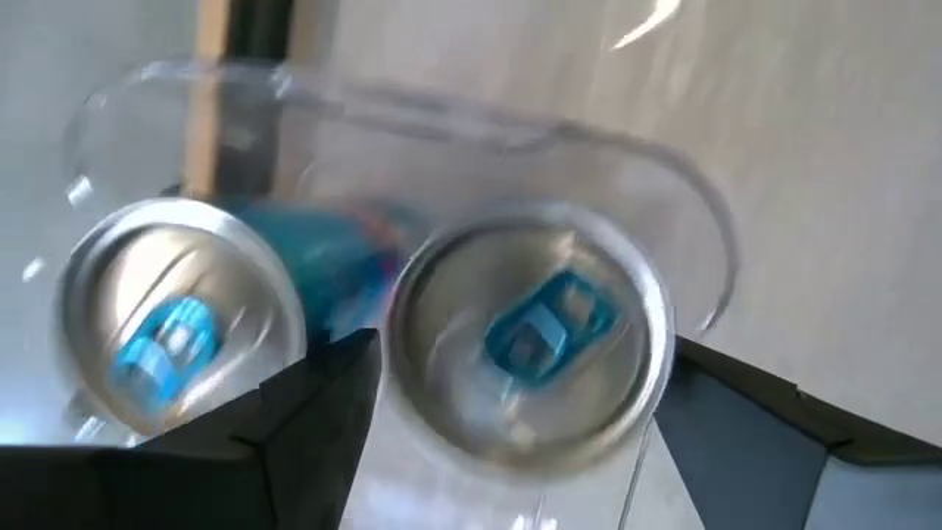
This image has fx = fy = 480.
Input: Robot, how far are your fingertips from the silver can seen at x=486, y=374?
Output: 10 millimeters.
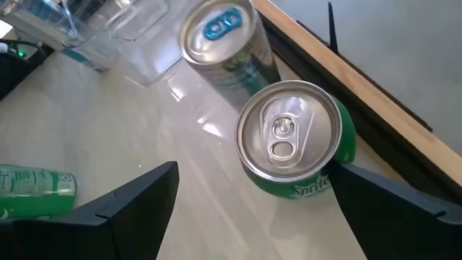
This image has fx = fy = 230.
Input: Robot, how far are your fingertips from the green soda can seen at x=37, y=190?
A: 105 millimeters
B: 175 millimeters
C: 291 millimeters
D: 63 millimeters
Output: C
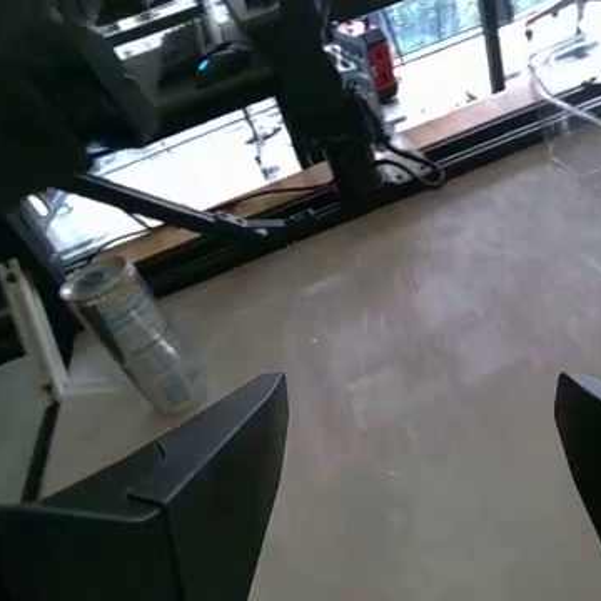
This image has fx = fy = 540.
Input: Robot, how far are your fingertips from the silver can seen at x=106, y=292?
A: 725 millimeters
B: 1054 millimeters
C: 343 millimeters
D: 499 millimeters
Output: C
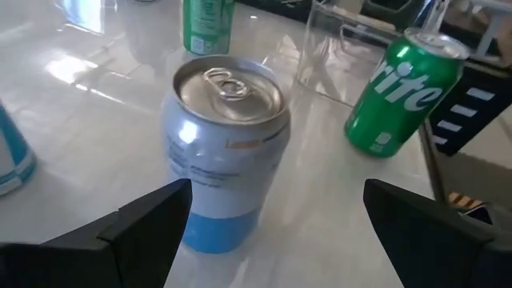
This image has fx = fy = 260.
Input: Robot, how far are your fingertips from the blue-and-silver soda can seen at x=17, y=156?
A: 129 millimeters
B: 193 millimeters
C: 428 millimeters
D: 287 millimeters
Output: B
